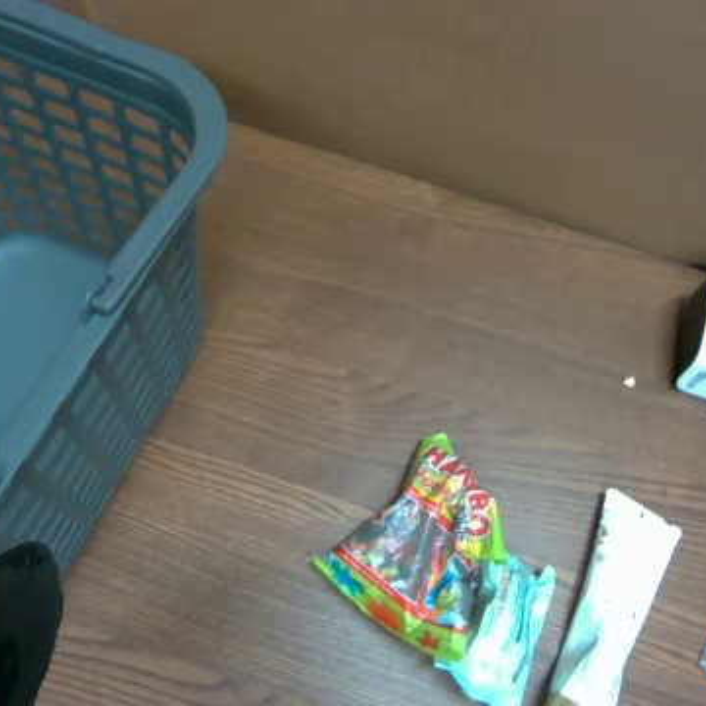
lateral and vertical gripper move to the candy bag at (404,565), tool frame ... 0.013 metres to the right, 0.310 metres down.
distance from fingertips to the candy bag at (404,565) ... 0.445 metres.
